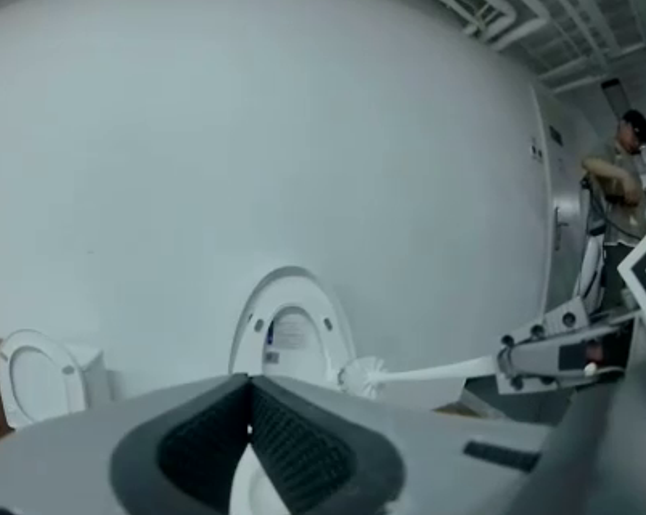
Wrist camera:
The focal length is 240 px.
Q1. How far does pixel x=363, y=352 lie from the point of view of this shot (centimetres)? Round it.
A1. around 103 centimetres

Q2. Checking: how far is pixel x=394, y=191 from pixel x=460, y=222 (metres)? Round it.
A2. around 0.43 metres

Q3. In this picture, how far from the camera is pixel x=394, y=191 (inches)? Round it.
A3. around 41 inches

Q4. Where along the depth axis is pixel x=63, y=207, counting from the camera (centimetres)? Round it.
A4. around 53 centimetres

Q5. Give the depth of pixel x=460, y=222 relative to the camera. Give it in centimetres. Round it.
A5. around 120 centimetres

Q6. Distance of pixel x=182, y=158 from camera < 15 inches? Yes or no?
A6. no

